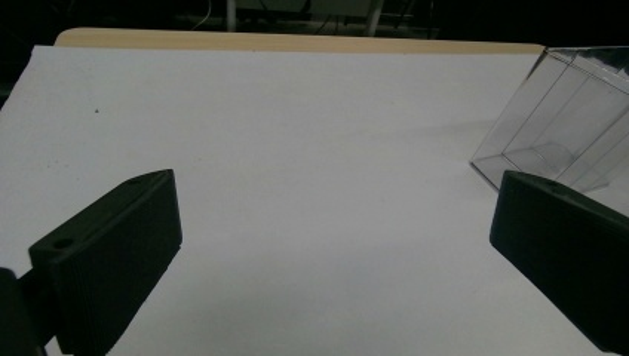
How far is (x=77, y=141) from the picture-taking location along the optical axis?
21.9 centimetres

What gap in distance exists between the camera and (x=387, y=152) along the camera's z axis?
27.0cm

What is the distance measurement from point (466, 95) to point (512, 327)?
0.269 meters

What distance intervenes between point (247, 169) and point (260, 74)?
5.36 inches

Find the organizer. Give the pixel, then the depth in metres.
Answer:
(564, 117), 0.206 metres

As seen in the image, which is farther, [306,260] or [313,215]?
[313,215]

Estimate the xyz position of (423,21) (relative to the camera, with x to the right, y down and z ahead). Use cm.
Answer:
(60.7, -87.6, 178.8)

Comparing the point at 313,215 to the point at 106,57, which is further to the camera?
the point at 106,57

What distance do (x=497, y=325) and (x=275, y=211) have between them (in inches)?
5.64

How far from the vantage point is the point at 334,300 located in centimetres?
17.1

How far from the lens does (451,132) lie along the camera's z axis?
1.011ft

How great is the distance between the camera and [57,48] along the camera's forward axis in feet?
0.968

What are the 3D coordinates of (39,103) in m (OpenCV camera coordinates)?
(-0.207, -0.056, 0.240)

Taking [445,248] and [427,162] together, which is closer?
[445,248]

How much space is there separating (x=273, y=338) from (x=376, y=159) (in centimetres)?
15.7

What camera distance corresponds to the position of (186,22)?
1435 millimetres

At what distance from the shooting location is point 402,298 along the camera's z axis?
17.8cm

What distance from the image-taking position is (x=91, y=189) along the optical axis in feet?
0.636
